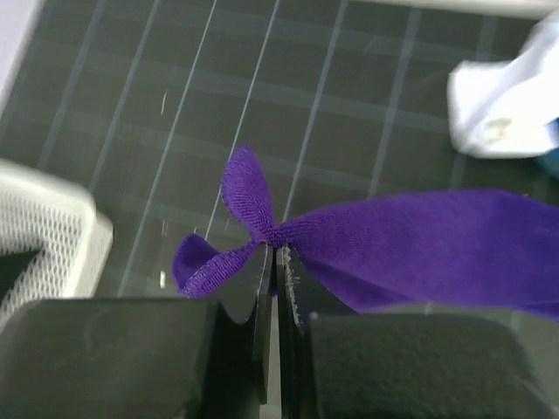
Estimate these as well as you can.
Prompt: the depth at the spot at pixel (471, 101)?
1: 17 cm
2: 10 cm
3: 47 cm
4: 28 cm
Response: 3

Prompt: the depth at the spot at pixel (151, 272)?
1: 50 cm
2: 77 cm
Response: 1

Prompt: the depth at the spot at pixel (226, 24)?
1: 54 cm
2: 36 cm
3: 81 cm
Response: 1

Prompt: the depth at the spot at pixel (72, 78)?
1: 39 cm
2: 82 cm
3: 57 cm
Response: 3

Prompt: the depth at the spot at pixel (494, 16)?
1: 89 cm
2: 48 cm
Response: 2

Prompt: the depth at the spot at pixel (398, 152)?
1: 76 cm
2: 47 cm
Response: 2

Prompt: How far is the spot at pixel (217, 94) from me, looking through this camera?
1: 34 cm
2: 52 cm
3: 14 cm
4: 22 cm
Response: 2

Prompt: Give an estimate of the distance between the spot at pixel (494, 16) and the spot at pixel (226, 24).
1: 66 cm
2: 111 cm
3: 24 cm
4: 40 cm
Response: 4

